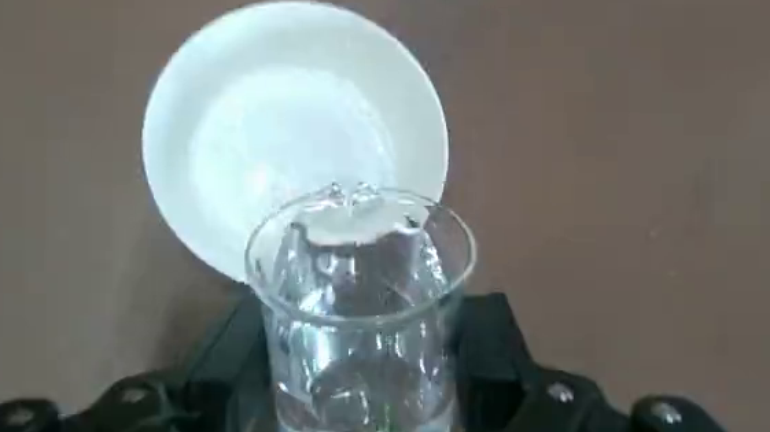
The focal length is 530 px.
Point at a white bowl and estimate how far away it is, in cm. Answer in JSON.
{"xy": [293, 98], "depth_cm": 24.3}
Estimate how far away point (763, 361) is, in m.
0.294
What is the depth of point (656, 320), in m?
0.282
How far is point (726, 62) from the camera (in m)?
0.346
